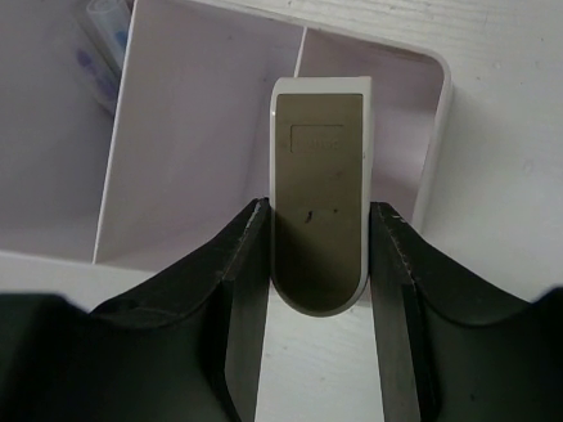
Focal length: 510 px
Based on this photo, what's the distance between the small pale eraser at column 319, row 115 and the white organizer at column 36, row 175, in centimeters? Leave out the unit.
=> 12.3
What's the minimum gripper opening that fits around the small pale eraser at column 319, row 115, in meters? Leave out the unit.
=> 0.026
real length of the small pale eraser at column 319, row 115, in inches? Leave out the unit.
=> 2.5
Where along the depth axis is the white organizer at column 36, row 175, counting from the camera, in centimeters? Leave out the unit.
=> 19.2
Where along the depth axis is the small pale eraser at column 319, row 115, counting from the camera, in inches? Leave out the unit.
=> 5.4
